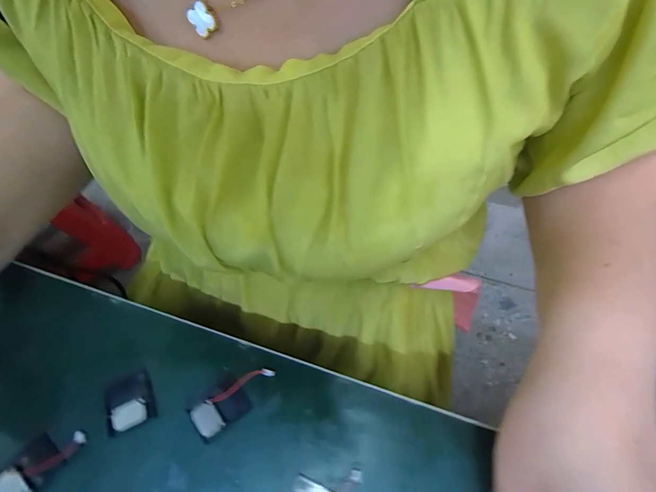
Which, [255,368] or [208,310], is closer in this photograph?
[255,368]

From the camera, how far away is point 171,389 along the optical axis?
19.8 cm

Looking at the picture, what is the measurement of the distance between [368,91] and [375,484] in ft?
0.657

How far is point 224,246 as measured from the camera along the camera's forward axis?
0.591ft

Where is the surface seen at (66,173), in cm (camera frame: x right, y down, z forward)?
(-23.7, -6.6, 29.4)

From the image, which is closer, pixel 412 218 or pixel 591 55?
pixel 591 55

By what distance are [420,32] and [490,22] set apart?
0.023 meters

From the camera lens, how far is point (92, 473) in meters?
0.181

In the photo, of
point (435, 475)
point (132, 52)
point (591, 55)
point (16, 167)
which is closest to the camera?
point (591, 55)

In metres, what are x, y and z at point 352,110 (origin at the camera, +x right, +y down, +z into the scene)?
(0.010, -0.055, 0.132)

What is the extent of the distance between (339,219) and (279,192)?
0.031 meters

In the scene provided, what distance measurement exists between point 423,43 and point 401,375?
279mm

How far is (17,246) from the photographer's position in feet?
0.768

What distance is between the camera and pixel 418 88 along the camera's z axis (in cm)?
12.5

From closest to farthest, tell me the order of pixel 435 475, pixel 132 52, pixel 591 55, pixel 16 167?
1. pixel 591 55
2. pixel 132 52
3. pixel 435 475
4. pixel 16 167

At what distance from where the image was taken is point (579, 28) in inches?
4.20

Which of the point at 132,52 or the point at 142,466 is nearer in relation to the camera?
the point at 132,52

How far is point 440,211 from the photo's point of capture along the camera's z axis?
16.5cm

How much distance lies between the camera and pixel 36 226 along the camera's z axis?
0.255 m

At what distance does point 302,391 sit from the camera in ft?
0.657

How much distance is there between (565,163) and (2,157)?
1.249ft

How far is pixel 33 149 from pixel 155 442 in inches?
10.34

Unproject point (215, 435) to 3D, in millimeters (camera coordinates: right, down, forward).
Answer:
(-65, 108, 185)
